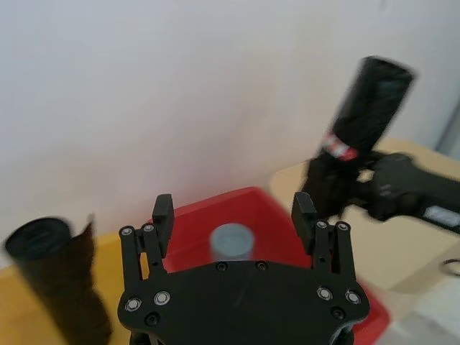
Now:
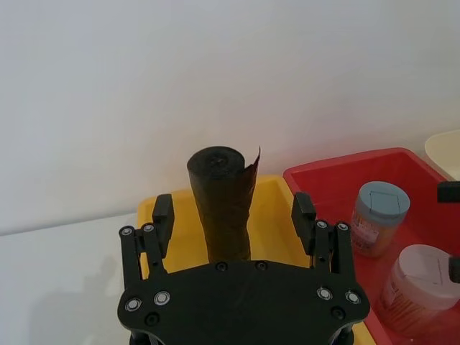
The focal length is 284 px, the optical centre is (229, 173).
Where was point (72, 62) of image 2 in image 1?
out of view
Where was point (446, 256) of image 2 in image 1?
hidden
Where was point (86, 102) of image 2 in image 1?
out of view
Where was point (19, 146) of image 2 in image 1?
out of view
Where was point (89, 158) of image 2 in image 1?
out of view
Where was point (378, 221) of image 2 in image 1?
hidden
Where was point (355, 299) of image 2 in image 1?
on the gripper
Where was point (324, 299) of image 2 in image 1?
on the gripper
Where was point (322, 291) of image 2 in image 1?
on the gripper
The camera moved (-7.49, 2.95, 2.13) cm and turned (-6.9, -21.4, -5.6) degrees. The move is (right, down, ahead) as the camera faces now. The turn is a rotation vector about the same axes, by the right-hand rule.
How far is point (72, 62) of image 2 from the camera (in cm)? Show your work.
Same point in image 1: out of view, so can't triangulate
Estimated depth ≈ 27.8 cm
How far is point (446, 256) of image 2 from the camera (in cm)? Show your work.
Same point in image 1: hidden, so can't triangulate
Estimated depth ≈ 24.2 cm
